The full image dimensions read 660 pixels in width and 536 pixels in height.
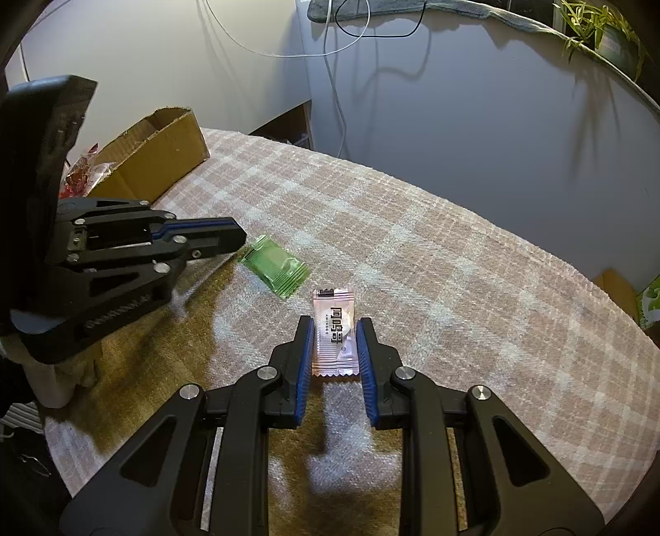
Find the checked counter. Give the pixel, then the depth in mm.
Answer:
(433, 255), 150 mm

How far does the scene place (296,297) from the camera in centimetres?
14.3

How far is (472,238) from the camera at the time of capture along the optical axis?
0.154 m

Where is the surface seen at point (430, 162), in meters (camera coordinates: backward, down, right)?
(-0.578, -0.249, 0.251)

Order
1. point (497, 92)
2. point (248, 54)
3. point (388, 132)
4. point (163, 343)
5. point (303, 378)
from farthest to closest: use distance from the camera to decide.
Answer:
point (388, 132), point (248, 54), point (497, 92), point (163, 343), point (303, 378)

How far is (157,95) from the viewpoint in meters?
0.315

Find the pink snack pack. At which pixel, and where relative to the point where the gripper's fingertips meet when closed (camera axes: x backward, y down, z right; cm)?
(333, 330), offset (0.6, -0.2, 0.0)

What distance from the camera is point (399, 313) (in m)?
0.131

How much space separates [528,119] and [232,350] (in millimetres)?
593

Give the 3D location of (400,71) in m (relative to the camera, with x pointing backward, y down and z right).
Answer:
(-0.443, -0.425, 0.155)

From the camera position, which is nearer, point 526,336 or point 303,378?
point 303,378

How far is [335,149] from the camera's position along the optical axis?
0.751 meters

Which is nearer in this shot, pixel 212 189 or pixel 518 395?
pixel 518 395

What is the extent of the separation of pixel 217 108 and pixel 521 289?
0.601m

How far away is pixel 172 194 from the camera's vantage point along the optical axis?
0.727ft

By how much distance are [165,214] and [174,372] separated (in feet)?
0.325

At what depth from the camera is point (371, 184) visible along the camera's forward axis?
0.629ft

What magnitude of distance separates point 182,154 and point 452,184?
59.6 centimetres

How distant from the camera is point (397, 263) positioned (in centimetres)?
14.9
